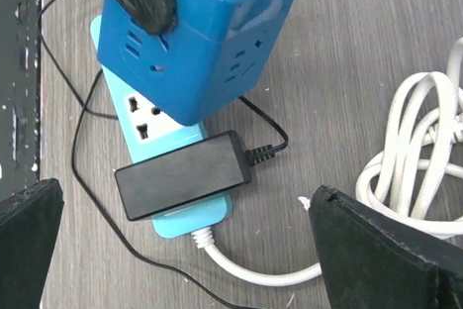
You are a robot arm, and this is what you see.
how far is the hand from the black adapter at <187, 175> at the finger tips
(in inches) 3.0 inches
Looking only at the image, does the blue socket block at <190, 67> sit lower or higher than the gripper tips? higher
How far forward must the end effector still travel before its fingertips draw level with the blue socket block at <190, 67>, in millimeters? 43 millimeters
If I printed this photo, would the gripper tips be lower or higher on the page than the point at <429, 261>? higher
